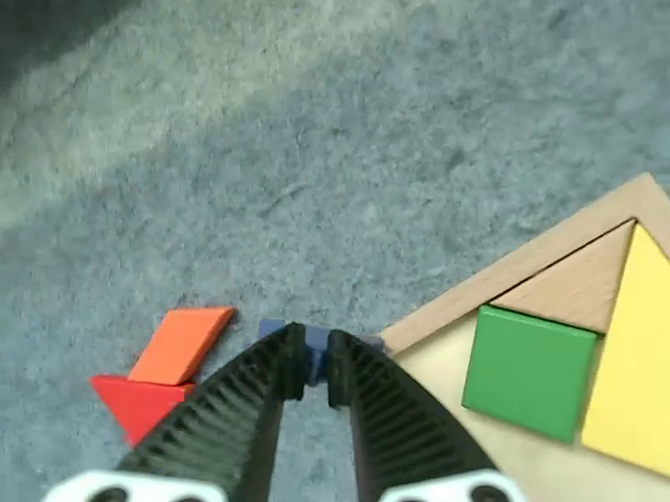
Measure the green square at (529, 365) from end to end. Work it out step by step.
True size ~ 3.5 cm
Endpoints: (514, 423), (541, 319)
Size in the image = sqrt((541 - 514)**2 + (423 - 319)**2) = 107 px
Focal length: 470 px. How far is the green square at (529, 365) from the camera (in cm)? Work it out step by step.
Depth = focal length * true size / size in the image = 470 * 3.5 / 107 = 15.4 cm
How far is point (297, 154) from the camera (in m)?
0.200
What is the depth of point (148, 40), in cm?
23.8
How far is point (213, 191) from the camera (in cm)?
22.1
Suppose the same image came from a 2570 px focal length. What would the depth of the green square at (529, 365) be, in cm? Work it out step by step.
Depth = focal length * true size / size in the image = 2570 * 3.5 / 107 = 84.1 cm
